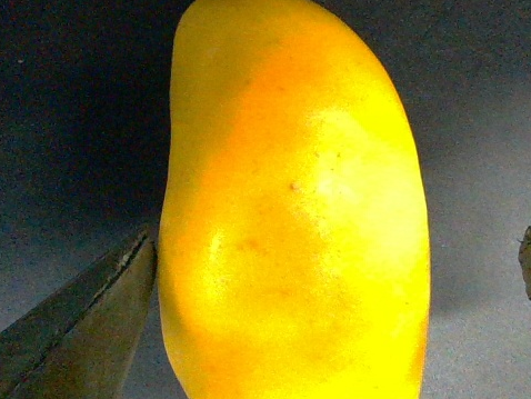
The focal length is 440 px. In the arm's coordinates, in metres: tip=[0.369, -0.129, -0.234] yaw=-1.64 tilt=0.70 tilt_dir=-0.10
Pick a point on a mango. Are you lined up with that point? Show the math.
Mango: pixel (296, 249)
Spot straight below the gripper: (327, 237)
Gap right in the picture ≈ -0.008 m
Gap up in the picture ≈ -0.002 m
Picture right, in the arm's axes = (cos(yaw), sin(yaw)) = (cos(-1.64), sin(-1.64)) = (-0.069, -0.998)
Picture up, in the arm's axes = (-sin(yaw), cos(yaw)) = (0.998, -0.069)
Move = gap right * picture right + gap up * picture up = -0.008 * (-0.069, -0.998) + (-0.002) * (0.998, -0.069) = (-0.001, 0.008) m
Target = tip + move = (0.369, -0.129) + (-0.001, 0.008) = (0.368, -0.121) m
Length of the move = sqrt((-0.001)^2 + 0.008^2) = 0.008 m
Lined up (within 0.02 m)? 0.008 < 0.02, so yes
